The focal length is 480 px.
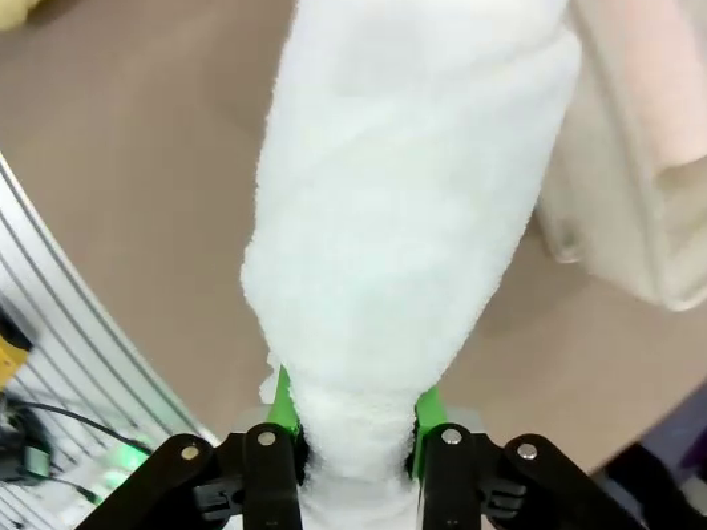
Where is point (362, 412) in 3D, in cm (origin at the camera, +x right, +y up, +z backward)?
(0.2, -3.6, -11.5)

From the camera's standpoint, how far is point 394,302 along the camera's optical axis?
10.8cm

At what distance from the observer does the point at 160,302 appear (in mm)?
322

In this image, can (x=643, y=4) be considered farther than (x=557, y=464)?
Yes

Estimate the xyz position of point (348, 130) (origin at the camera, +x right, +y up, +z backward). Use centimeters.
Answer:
(-0.1, 2.9, -10.2)

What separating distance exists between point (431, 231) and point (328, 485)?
0.074 metres

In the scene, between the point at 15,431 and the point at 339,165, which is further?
the point at 15,431

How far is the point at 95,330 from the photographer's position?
0.467m

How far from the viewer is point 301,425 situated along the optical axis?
11.9 cm

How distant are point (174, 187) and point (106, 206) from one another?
50mm

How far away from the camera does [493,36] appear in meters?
0.094

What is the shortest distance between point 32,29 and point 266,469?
1.024 ft

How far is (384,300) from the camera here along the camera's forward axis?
0.354 feet

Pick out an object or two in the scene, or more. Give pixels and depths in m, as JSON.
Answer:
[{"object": "white towel", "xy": [404, 201], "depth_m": 0.102}, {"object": "pale pink towel", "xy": [643, 55], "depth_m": 0.265}]

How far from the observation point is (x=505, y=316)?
387 mm

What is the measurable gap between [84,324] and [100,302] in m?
0.189

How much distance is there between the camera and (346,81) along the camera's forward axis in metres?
0.100

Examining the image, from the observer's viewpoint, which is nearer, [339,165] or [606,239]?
[339,165]
